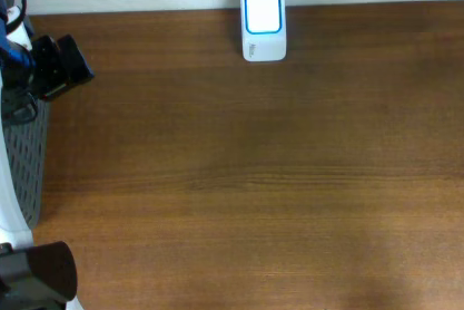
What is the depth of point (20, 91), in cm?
59.8
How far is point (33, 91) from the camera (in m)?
0.616
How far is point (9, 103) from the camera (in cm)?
62.5
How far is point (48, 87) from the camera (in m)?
0.624
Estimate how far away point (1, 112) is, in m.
0.624
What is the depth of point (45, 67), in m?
0.627
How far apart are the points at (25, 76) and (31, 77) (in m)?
0.013
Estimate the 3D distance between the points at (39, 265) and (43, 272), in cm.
1.0
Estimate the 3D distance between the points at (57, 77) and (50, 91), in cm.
2.1
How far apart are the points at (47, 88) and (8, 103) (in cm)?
5.1
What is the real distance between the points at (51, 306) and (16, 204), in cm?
10.9
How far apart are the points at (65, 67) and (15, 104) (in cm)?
7.6
